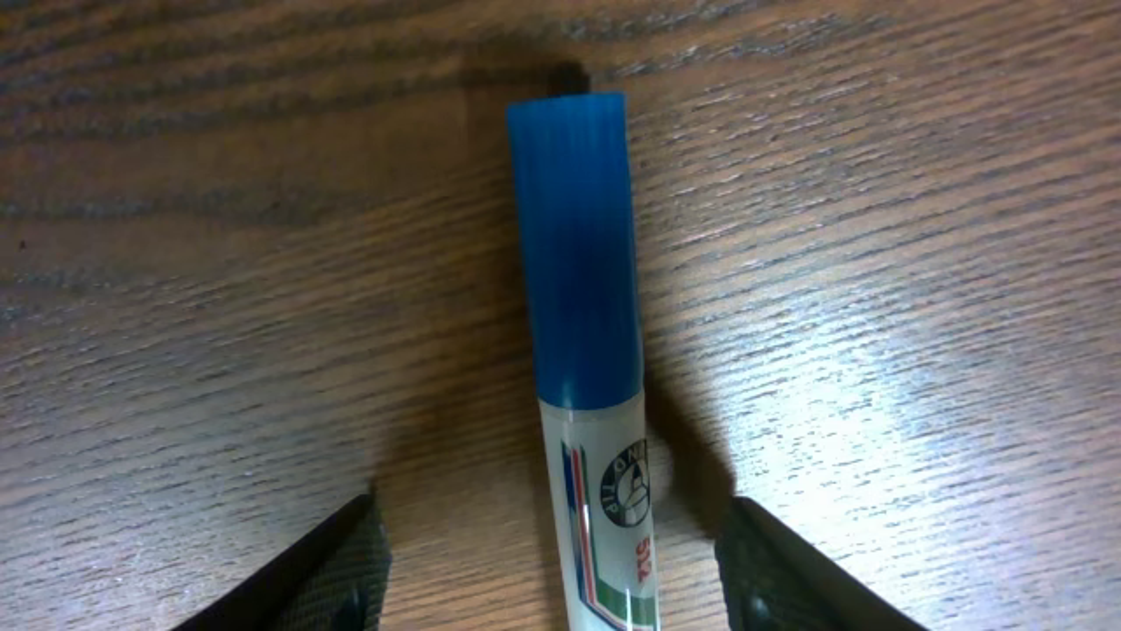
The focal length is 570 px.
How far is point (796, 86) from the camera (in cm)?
7.6
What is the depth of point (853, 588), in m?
0.063
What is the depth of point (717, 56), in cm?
7.5
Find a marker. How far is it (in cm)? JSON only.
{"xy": [570, 128], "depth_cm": 6.5}
